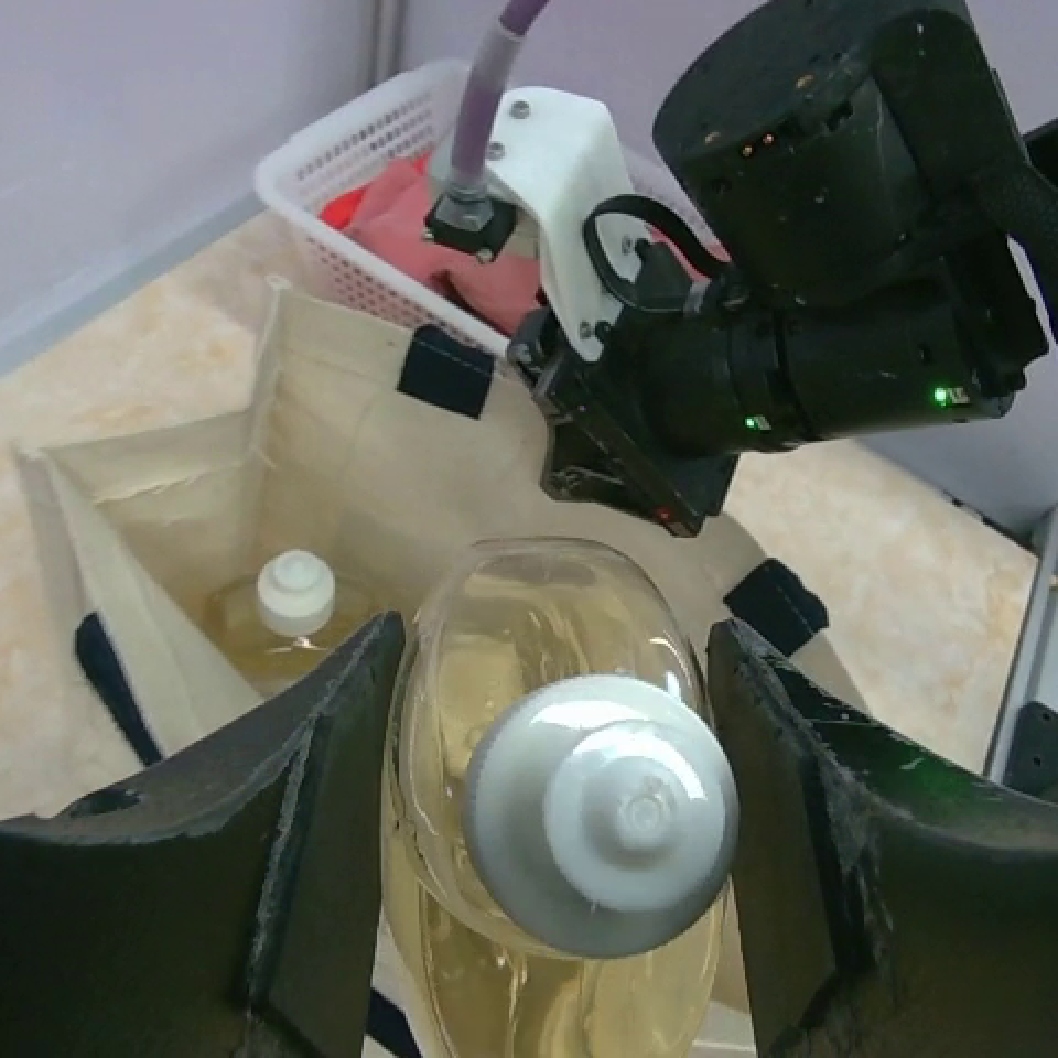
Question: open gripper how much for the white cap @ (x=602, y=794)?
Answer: About 3.2 cm.

